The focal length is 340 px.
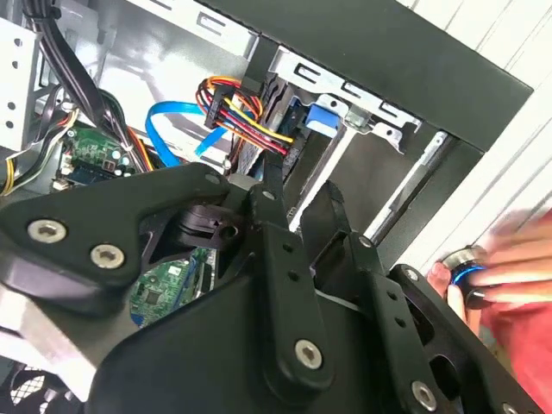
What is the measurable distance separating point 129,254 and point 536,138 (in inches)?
17.53

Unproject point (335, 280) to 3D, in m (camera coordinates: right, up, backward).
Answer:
(0.020, -0.024, -0.111)

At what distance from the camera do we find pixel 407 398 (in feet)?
0.208

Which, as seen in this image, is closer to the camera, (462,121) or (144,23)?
(462,121)

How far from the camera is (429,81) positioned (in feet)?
0.522

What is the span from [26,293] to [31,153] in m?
0.337

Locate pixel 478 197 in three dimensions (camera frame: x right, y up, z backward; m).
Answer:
(0.244, 0.009, -0.407)

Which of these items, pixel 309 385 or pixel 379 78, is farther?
pixel 379 78

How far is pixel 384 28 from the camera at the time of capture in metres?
0.147

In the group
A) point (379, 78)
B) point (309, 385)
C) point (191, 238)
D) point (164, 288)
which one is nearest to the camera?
point (309, 385)

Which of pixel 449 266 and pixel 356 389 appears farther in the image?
pixel 449 266

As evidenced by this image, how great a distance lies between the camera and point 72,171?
31.6cm

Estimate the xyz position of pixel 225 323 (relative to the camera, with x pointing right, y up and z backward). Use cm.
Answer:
(-1.0, -2.4, -6.9)

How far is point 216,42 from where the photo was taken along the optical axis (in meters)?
0.148

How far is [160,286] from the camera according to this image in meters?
0.420

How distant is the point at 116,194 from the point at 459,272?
444 mm

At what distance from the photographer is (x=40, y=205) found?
0.222ft

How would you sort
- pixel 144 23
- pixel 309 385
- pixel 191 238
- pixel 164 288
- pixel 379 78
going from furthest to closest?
pixel 164 288 → pixel 144 23 → pixel 379 78 → pixel 191 238 → pixel 309 385

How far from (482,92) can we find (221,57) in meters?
0.221

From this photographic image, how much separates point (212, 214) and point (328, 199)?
57 mm

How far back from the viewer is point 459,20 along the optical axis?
30.5cm

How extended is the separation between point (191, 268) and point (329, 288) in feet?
1.011

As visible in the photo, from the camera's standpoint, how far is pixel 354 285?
0.100 m
